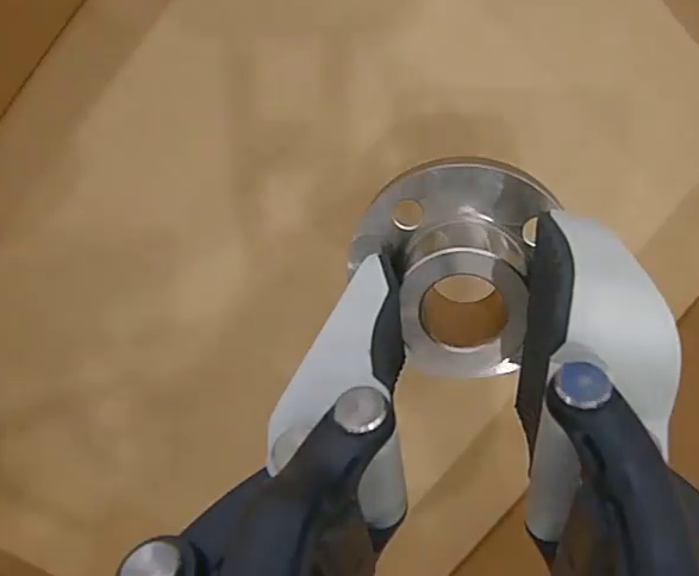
between pixel (x=50, y=193) and pixel (x=594, y=542) which is further from camera
pixel (x=50, y=193)
Less than 0.4m from the camera: is that where pixel (x=473, y=119) is?
yes
How far away does pixel (x=598, y=10) sit from the point where this was shot? In m, please. A rough figure will do. Digits only.
0.15
Can you tell how far pixel (x=612, y=163) is from the camera? In m, please. A rough figure will do. Digits only.
0.17
How far is pixel (x=653, y=155) from me, looking through this camera? In m, please. A rough figure will do. Digits only.
0.16
Say how far pixel (x=122, y=143) is from pixel (x=473, y=119). In m, please. A rough figure will do. Digits only.
0.10
At what distance from the camera does pixel (x=122, y=143) appear? In m, please. A rough figure will do. Digits only.
0.18
